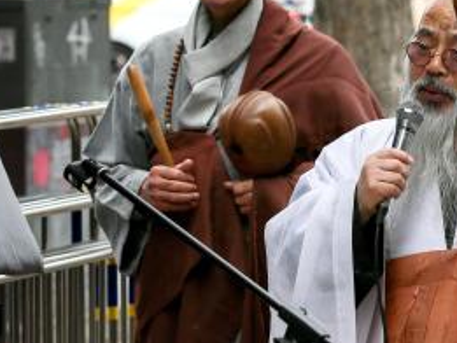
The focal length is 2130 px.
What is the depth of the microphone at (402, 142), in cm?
463.3
